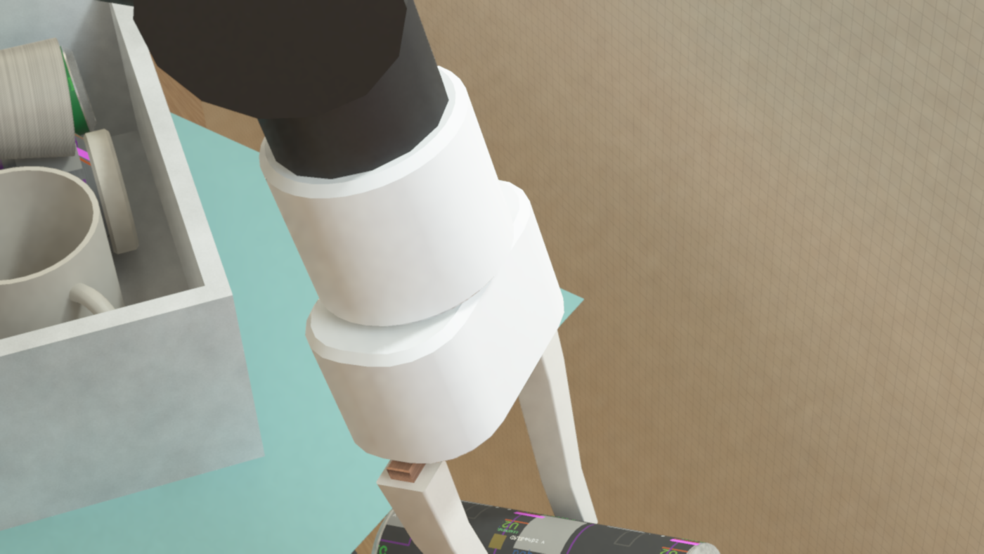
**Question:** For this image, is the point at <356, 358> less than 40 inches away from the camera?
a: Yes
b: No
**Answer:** a

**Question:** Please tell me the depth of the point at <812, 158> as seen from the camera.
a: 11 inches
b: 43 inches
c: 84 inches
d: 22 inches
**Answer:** b

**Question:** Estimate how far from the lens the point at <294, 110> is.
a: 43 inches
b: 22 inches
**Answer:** b

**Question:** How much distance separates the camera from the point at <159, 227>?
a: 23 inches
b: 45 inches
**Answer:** b

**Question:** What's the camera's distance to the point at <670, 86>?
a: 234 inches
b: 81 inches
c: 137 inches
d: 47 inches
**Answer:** d

